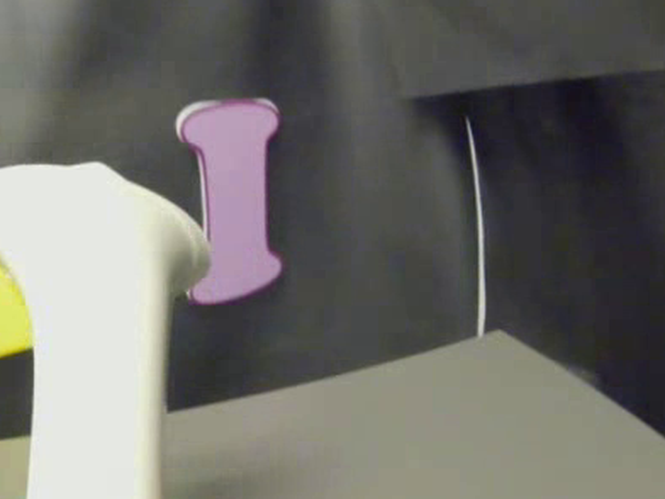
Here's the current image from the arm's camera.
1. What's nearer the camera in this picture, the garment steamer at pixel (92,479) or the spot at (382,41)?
the garment steamer at pixel (92,479)
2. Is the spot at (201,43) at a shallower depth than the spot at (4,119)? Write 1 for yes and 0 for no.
0
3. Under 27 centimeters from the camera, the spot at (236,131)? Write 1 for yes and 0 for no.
0
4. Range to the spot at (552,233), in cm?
about 63.5 centimeters
